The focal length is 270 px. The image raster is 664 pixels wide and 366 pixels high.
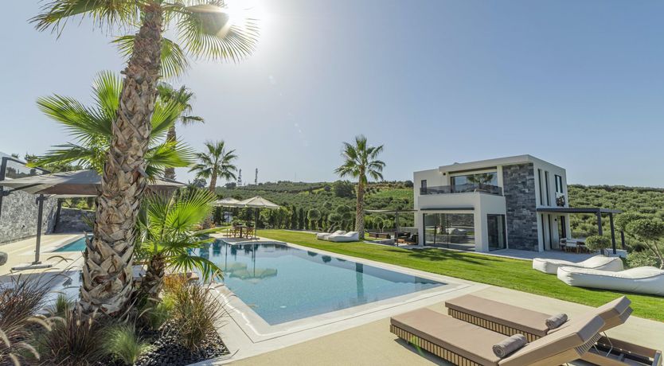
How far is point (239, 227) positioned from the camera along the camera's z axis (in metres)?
19.2

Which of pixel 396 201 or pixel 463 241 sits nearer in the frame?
pixel 463 241

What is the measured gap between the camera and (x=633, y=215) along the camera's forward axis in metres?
11.8

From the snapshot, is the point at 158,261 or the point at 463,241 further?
the point at 463,241

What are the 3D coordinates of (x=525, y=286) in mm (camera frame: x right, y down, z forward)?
(5364, 2853, 7531)

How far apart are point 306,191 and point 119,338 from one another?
51333 mm

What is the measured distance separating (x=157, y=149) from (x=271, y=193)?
47.8 meters

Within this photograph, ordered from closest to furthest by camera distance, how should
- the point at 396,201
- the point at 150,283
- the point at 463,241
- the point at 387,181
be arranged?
the point at 150,283 → the point at 463,241 → the point at 396,201 → the point at 387,181

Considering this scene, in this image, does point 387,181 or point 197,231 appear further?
point 387,181

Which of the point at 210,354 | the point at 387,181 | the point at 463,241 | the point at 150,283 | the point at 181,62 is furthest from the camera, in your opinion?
the point at 387,181

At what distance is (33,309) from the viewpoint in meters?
3.73

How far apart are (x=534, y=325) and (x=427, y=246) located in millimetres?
14110

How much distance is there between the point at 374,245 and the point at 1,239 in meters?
19.3

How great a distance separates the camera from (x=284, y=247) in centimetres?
1638

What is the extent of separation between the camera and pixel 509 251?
50.7 feet

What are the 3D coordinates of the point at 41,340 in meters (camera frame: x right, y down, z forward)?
(-3.38, 1.83, 3.17)

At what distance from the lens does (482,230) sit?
15.4 metres

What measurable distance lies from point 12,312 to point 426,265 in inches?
417

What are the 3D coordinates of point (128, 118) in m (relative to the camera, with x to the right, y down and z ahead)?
(-2.78, -0.89, 3.71)

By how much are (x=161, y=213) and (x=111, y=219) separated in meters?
0.83

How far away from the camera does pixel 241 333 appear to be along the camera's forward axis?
175 inches

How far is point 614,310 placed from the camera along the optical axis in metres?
3.09

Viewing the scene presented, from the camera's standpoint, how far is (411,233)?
20141 mm
